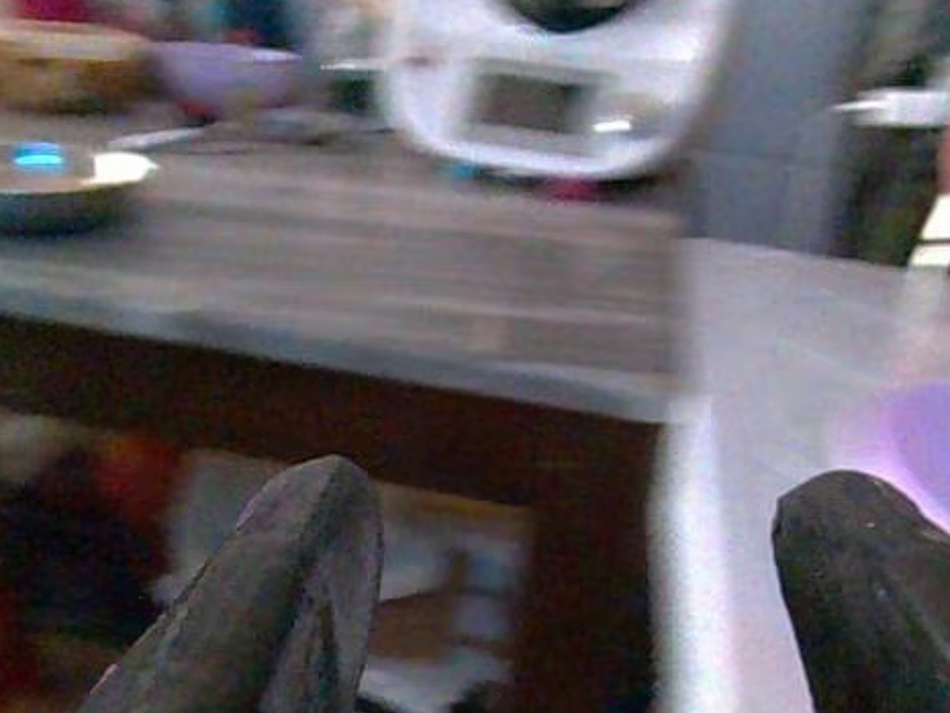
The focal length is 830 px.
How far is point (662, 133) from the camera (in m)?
0.742
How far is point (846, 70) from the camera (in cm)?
78.9
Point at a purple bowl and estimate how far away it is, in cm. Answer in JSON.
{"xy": [217, 80], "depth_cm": 85.1}
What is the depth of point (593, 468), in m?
0.388
